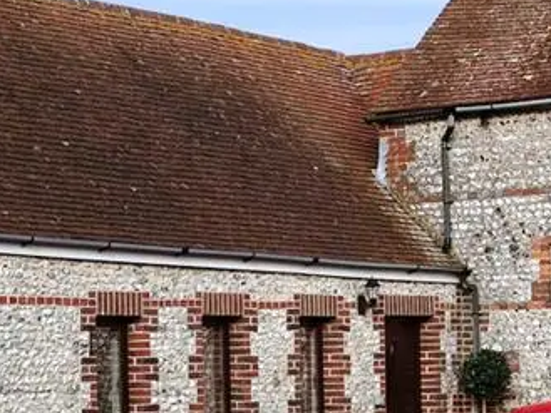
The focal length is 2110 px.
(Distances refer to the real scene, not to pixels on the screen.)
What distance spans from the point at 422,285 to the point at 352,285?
1610 mm

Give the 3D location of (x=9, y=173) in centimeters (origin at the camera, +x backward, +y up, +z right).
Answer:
(-2356, 37, -296)

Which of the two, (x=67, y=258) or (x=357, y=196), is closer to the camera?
(x=67, y=258)

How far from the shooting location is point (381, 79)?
32.5m

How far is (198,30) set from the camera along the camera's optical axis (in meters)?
30.6

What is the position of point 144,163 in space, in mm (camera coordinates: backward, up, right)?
(-25843, 532, -1595)

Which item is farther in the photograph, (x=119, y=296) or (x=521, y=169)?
(x=521, y=169)

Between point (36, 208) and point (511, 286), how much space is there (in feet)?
26.8

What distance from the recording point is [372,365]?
2772 centimetres

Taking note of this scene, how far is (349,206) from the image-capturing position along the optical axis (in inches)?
1121

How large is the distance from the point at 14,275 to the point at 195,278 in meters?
2.95

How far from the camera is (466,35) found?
3035cm

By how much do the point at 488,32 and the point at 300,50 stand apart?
354cm

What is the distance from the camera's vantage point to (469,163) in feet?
95.9

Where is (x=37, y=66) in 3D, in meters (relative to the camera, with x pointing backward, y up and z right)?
(-26.16, 1.74, -2.94)

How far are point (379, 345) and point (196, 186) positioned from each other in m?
3.55

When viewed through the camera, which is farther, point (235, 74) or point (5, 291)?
point (235, 74)

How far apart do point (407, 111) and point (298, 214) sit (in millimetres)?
3412

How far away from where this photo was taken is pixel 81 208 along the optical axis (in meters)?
23.9

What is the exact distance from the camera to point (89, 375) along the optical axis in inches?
927

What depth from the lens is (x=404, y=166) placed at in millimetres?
29993
